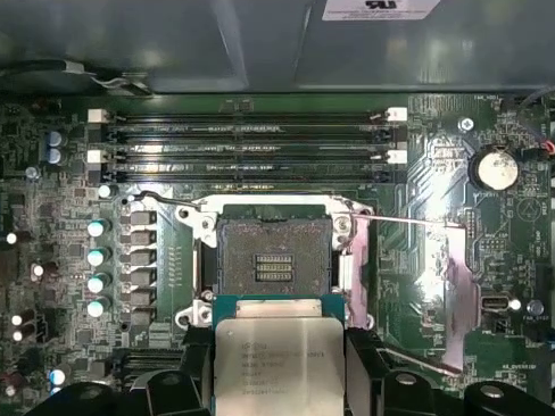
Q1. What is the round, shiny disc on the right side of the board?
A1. It is a coin cell battery.

Q2. To grasp the coin battery at <491, 169>, what opening width is needed?
A2. 2.4 centimetres

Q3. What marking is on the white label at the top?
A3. A dark logo with small print

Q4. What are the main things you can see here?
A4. Motherboard, CPU, socket, memory slots, coin battery, gripper

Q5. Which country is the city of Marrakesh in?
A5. Marrakesh is in Morocco.

Q6. what's the real distance the coin battery at <491, 169> to the cpu at <279, 374>
A6. 15.3 centimetres

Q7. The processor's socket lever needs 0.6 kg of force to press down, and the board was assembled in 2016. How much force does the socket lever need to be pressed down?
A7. The socket lever needs 0.6 kg of force.

